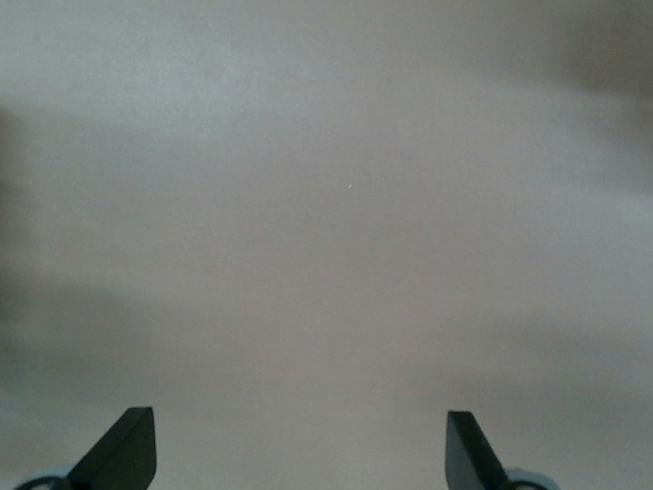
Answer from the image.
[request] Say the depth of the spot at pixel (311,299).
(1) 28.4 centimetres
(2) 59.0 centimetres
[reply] 2
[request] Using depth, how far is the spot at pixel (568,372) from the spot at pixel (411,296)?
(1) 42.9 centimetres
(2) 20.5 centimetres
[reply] 2
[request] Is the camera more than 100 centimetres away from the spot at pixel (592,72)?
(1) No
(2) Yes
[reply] 1
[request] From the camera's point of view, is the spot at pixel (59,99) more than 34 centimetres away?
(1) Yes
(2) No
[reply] 1
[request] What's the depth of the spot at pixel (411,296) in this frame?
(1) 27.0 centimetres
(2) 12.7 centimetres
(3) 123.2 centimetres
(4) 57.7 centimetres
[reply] 4
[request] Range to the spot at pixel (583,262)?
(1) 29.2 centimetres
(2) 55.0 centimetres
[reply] 2
